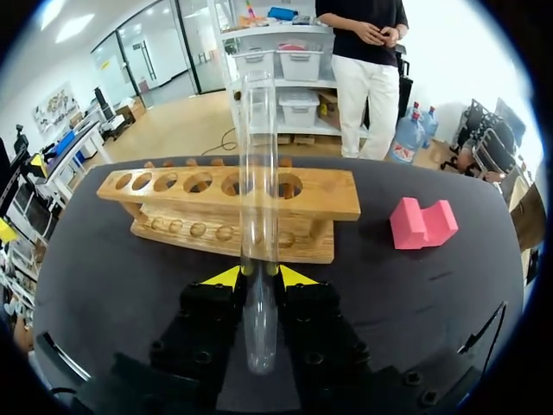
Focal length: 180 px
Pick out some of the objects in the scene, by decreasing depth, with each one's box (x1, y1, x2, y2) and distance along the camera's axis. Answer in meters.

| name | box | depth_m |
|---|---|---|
| cardboard box | [294, 134, 315, 144] | 1.453 |
| cardboard box | [318, 91, 340, 130] | 1.291 |
| white plastic storage bin | [279, 89, 320, 128] | 1.209 |
| white shelf | [231, 78, 337, 91] | 1.065 |
| blue water jug | [390, 112, 424, 163] | 1.023 |
| white plastic storage bin | [234, 50, 275, 77] | 0.963 |
| white plastic storage bin | [277, 50, 323, 81] | 0.919 |
| wooden test tube rack | [97, 159, 360, 264] | 0.113 |

